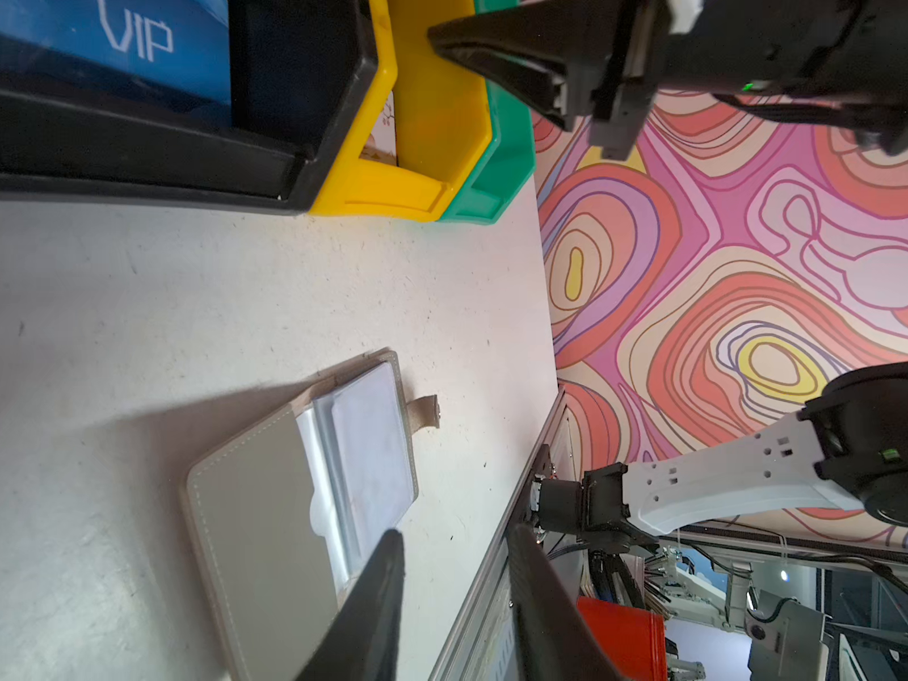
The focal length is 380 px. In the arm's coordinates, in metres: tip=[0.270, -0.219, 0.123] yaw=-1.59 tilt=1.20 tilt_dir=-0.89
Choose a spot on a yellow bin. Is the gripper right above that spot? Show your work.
Yellow bin: pixel (440, 95)
Going straight down, the gripper lands at: (206, 509)
Error right in the image ≈ 0.098 m
Error up in the image ≈ 0.219 m
Image right, in the arm's axes = (cos(yaw), sin(yaw)) = (cos(-1.59), sin(-1.59)) = (-0.019, -1.000)
Image up, in the arm's axes = (-sin(yaw), cos(yaw)) = (1.000, -0.019)
Move = error right × image right + error up × image up = 0.098 × (-0.019, -1.000) + 0.219 × (1.000, -0.019) = (0.217, -0.102) m
Target = tip + move = (0.270, -0.219) + (0.217, -0.102) = (0.487, -0.321) m
Length of the move = √(0.217² + (-0.102)²) = 0.240 m
Lined up (within 0.02 m)? 0.240 ≥ 0.02, so no
